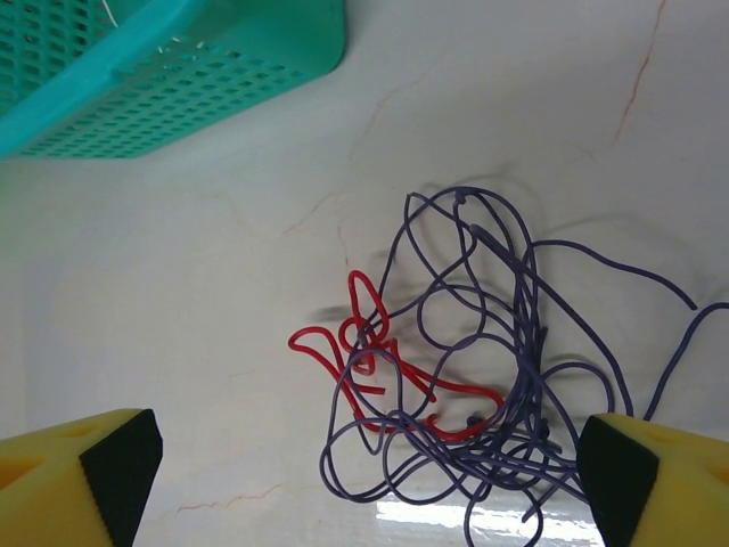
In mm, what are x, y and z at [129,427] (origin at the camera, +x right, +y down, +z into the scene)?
(-44, 29, 85)

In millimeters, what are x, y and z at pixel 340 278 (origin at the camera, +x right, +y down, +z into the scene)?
(-11, 2, 218)

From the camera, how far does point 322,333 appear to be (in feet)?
0.72

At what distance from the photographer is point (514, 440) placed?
6.56 inches

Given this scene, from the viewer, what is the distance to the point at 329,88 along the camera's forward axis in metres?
0.23

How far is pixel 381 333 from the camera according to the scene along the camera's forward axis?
19.5cm

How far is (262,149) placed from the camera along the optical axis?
0.824 feet

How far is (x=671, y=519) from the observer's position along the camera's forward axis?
0.07m

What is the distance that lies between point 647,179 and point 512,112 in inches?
2.19

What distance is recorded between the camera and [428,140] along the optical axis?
195mm

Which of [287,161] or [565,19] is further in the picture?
[287,161]

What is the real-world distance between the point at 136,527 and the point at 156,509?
24.6 cm

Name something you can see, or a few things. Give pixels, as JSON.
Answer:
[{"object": "red cable", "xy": [414, 374]}]

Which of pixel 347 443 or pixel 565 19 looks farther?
pixel 347 443

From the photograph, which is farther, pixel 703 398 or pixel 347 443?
pixel 347 443

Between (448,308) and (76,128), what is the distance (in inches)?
8.01

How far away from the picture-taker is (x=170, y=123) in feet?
0.82

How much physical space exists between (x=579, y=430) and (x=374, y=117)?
0.16 meters
